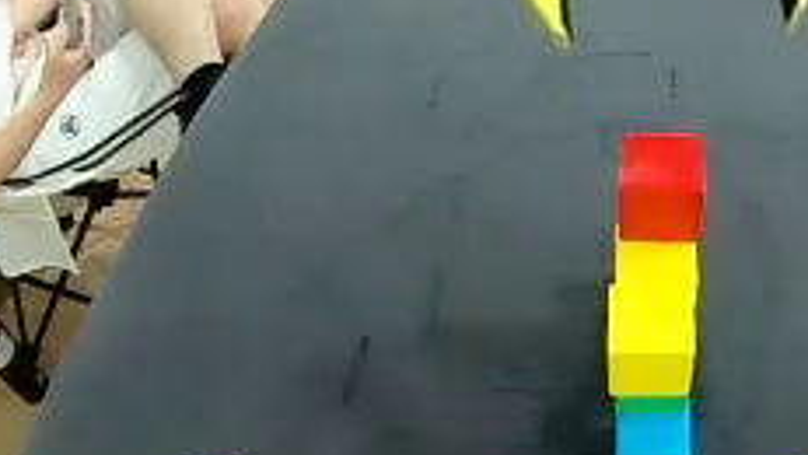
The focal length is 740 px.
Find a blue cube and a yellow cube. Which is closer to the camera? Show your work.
Blue cube: at (648, 425), depth ≈ 28.4 cm
Yellow cube: at (648, 327), depth ≈ 25.1 cm
Depths: 25.1 < 28.4
Answer: yellow cube
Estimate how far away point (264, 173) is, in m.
0.46
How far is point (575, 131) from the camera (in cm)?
46.1
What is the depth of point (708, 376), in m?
0.33
